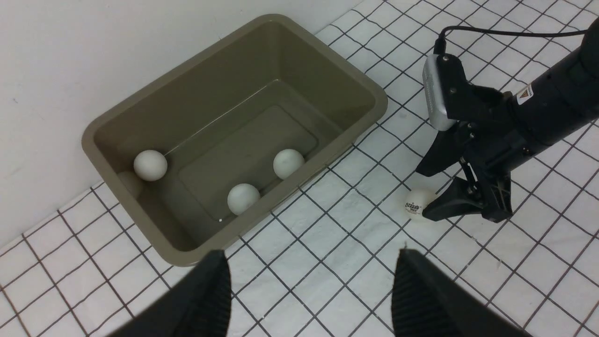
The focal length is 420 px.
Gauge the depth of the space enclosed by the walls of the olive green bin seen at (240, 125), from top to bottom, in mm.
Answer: 96 millimetres
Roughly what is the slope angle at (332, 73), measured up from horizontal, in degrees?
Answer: 79°
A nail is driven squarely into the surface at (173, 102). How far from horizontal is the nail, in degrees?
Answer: 4°
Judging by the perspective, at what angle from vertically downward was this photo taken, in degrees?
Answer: 32°
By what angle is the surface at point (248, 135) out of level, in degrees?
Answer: 1°
